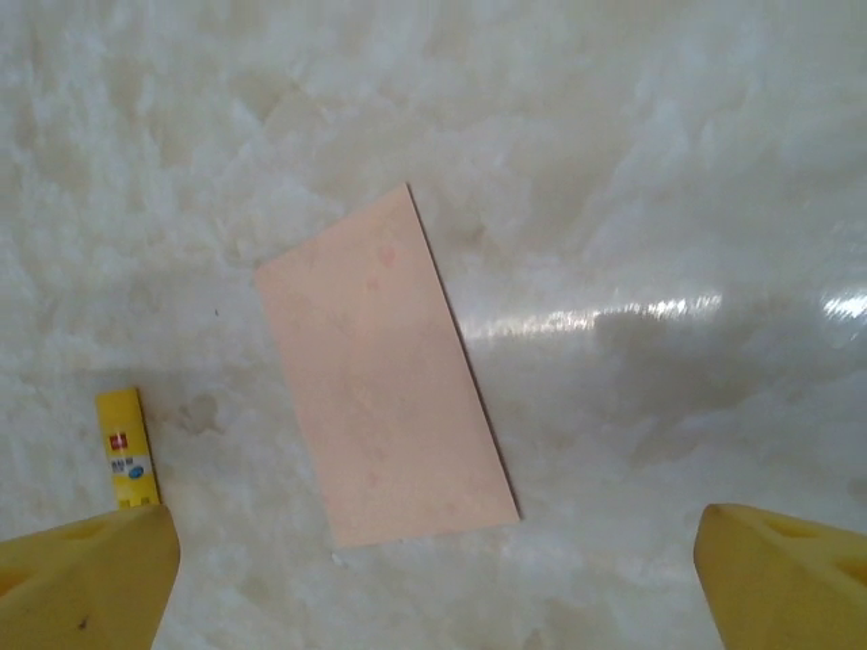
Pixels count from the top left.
The estimate for the length of the envelope @ 393,420 is 16.1 cm.
The range from the camera to the envelope @ 393,420 is 26.2 cm.
